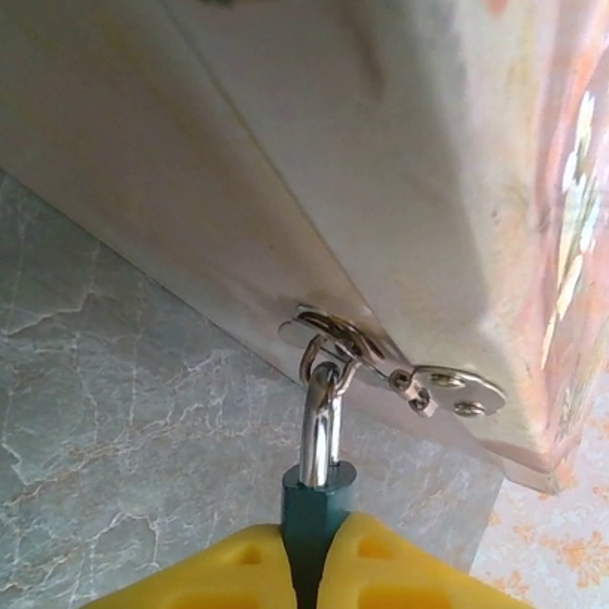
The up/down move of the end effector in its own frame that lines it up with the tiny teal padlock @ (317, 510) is 1.3 centimeters up.
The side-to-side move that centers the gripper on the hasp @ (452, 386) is 2.1 centimeters right.
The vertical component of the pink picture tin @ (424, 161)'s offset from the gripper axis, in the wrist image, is 6.5 centimeters up.
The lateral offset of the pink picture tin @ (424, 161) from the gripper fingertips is 0.9 centimeters right.
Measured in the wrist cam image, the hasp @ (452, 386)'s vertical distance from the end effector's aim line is 3.0 centimeters up.
